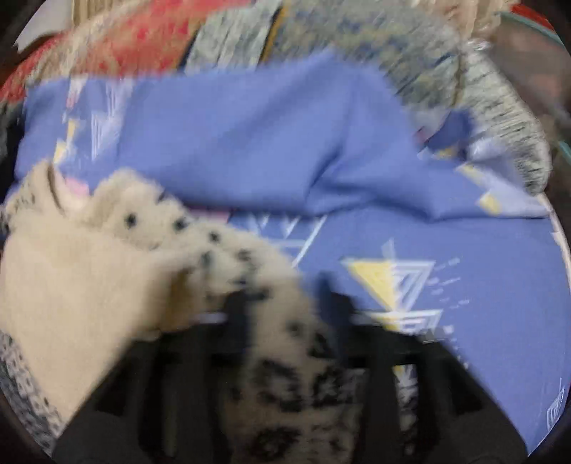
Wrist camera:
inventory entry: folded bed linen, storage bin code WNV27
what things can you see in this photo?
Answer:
several patterned fabrics and a dark gripper
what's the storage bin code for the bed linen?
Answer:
WNV27
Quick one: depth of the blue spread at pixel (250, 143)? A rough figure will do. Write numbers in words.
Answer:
Fifteen centimetres
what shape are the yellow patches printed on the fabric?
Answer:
they look roughly like triangles.
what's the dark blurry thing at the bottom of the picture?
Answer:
the gripper's fingers
